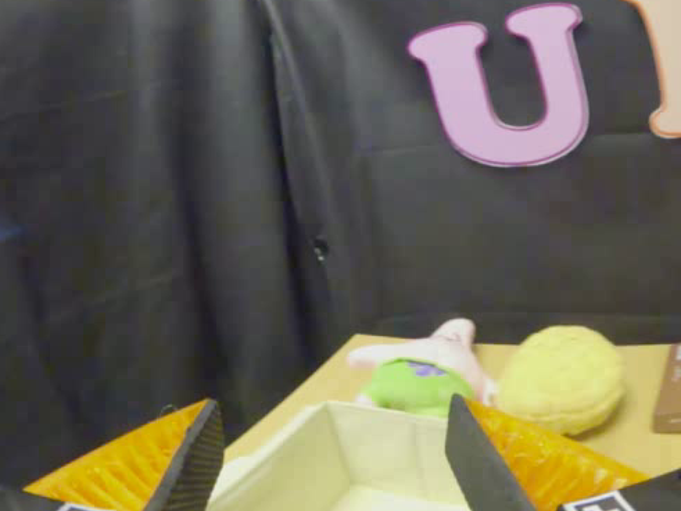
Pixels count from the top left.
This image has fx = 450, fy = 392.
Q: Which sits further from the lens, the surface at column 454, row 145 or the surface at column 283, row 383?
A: The surface at column 283, row 383.
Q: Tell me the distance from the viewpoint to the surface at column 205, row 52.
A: 81.9 centimeters.
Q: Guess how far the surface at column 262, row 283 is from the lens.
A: 93.2 centimeters.
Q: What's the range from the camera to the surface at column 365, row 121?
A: 89.6 centimeters.
